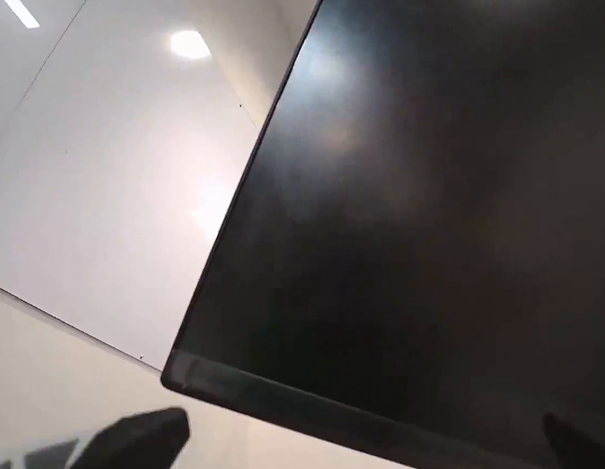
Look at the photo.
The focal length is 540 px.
The extra depth of point (253, 78) over point (477, 336) is 235.6 cm.
Measured point to point, point (316, 360) and point (429, 126) are 10.9 cm apart.
The estimated depth of point (385, 440) from the camera is 18.7 cm.
The segment joining point (385, 440) and point (73, 224) has a length of 163.4 cm.
The distance from point (185, 50) to point (253, 78) is 52.3 cm.
Of point (316, 360) and point (429, 126), the one farther from the camera is point (429, 126).
Measured from the camera, point (73, 224) is 164.8 cm away.
The distance between the lens and point (185, 50) is 208.2 cm.
